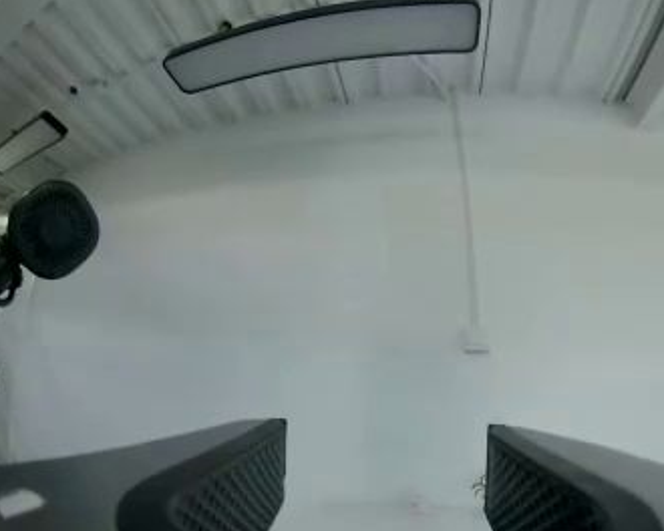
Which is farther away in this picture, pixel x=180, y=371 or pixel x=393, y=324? Pixel x=180, y=371
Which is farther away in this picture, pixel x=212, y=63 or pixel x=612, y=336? Pixel x=212, y=63
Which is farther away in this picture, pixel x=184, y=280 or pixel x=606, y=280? Pixel x=184, y=280
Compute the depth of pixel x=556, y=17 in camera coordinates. 33.3 inches
